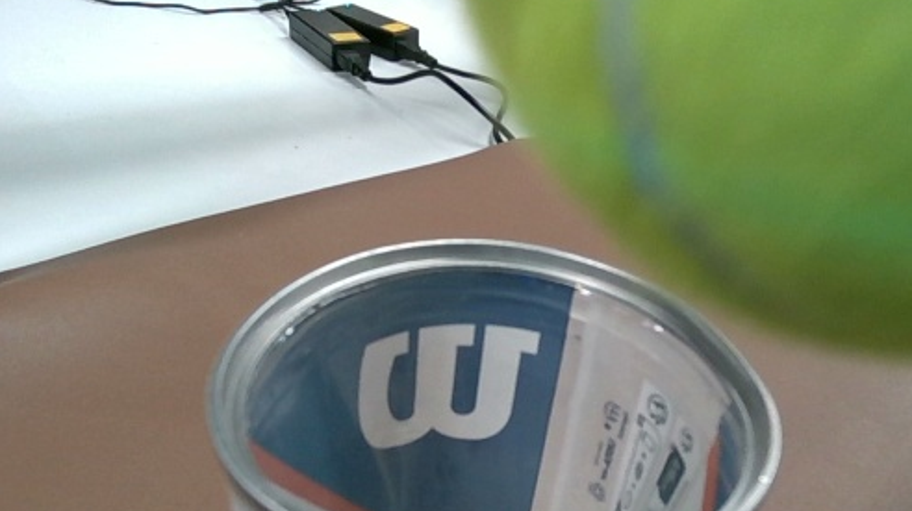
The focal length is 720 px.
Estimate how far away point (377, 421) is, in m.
0.133
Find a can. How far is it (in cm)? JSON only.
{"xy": [494, 495], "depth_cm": 14.8}
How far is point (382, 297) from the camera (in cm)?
12.4
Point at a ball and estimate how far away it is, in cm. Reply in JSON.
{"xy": [827, 87], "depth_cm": 10.0}
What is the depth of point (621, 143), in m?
0.121
